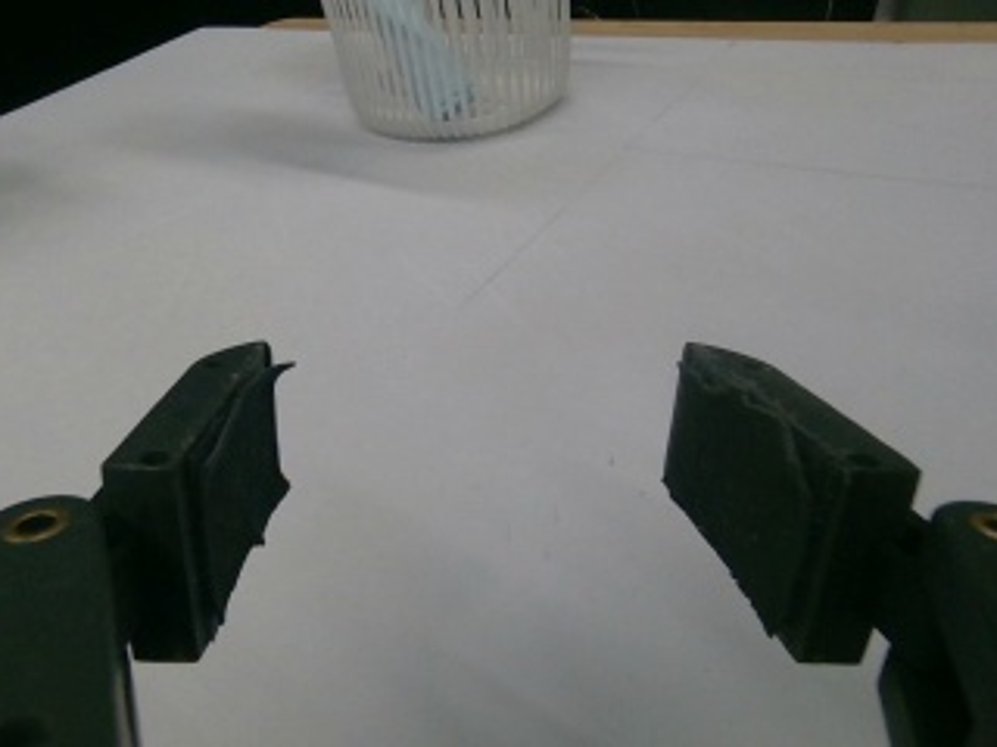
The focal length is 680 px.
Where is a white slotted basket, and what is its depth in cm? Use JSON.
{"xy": [450, 63], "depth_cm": 32.0}
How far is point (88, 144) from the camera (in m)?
0.45
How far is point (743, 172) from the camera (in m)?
0.27
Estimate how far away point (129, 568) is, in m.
0.07
